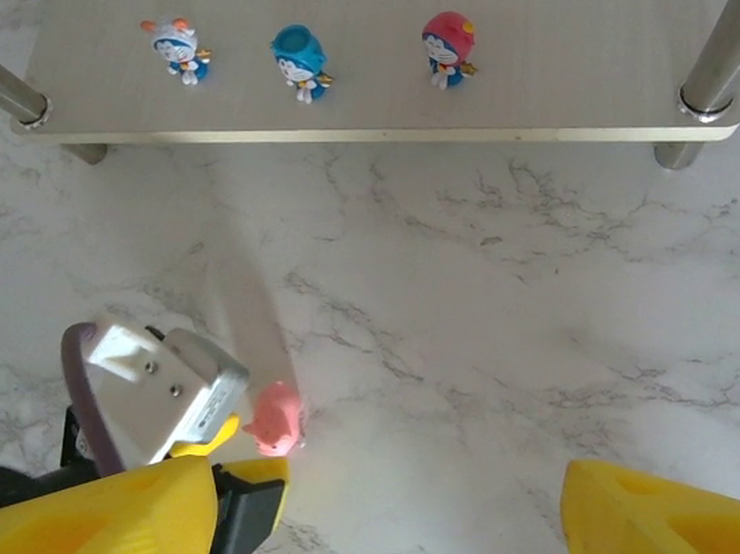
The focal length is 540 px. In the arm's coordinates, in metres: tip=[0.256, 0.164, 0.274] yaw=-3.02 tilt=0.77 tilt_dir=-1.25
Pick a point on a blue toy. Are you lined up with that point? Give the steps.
Blue toy: pixel (298, 52)
Going straight down, the gripper lands at: (471, 464)
Offset right in the picture: about -0.082 m
Offset up in the picture: about 0.229 m
Picture right, in the arm's axes = (cos(yaw), sin(yaw)) = (cos(-3.02), sin(-3.02)) = (-0.993, -0.121)
Picture up, in the arm's axes = (-sin(yaw), cos(yaw)) = (0.121, -0.993)
Move = offset right * picture right + offset up * picture up = -0.082 * (-0.993, -0.121) + 0.229 * (0.121, -0.993) = (0.109, -0.217) m
New position = tip + move = (0.256, 0.164) + (0.109, -0.217) = (0.365, -0.053) m
Distance to move = sqrt(0.109^2 + (-0.217)^2) = 0.243 m
Lined up (within 0.02 m)? 0.243 >= 0.02, so no
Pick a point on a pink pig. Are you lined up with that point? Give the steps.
Pink pig: pixel (277, 430)
Going straight down, the gripper lands at: (471, 464)
Offset right in the picture: about -0.120 m
Offset up in the picture: about 0.020 m
Picture right, in the arm's axes = (cos(yaw), sin(yaw)) = (cos(-3.02), sin(-3.02)) = (-0.993, -0.121)
Picture up, in the arm's axes = (-sin(yaw), cos(yaw)) = (0.121, -0.993)
Move = offset right * picture right + offset up * picture up = -0.120 * (-0.993, -0.121) + 0.020 * (0.121, -0.993) = (0.122, -0.005) m
New position = tip + move = (0.256, 0.164) + (0.122, -0.005) = (0.378, 0.159) m
Distance to move = sqrt(0.122^2 + (-0.005)^2) = 0.122 m
Lined up (within 0.02 m)? 0.122 >= 0.02, so no
